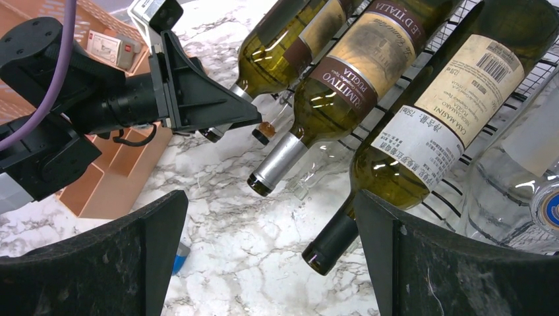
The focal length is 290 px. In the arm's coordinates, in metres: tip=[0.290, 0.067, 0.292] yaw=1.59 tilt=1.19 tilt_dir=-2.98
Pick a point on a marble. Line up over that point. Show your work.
Marble: at (245, 276)
Going straight down, the gripper lands at: (342, 228)
Gap right in the image ≈ -0.149 m
Gap up in the image ≈ -0.067 m
Image right, in the arm's axes = (cos(yaw), sin(yaw)) = (cos(1.59), sin(1.59)) = (-0.019, 1.000)
Image up, in the arm's axes = (-sin(yaw), cos(yaw)) = (-1.000, -0.019)
Move = gap right × image right + gap up × image up = -0.149 × (-0.019, 1.000) + (-0.067) × (-1.000, -0.019) = (0.070, -0.148) m
Goal = tip + move = (0.290, 0.067) + (0.070, -0.148) = (0.360, -0.081) m
Distance to move = √(0.070² + (-0.148)²) = 0.164 m
Lined up before moving (within 0.02 m)? 0.164 ≥ 0.02, so no
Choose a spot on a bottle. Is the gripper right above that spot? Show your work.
Bottle: at (490, 52)
Going straight down, the gripper lands at: (342, 228)
Gap right in the image ≈ 0.149 m
Gap up in the image ≈ 0.122 m
Image right, in the arm's axes = (cos(yaw), sin(yaw)) = (cos(1.59), sin(1.59)) = (-0.019, 1.000)
Image up, in the arm's axes = (-sin(yaw), cos(yaw)) = (-1.000, -0.019)
Move = gap right × image right + gap up × image up = 0.149 × (-0.019, 1.000) + 0.122 × (-1.000, -0.019) = (-0.125, 0.147) m
Goal = tip + move = (0.290, 0.067) + (-0.125, 0.147) = (0.165, 0.214) m
Distance to move = √((-0.125)² + 0.147²) = 0.193 m
Lined up (within 0.02 m)? 0.193 ≥ 0.02, so no
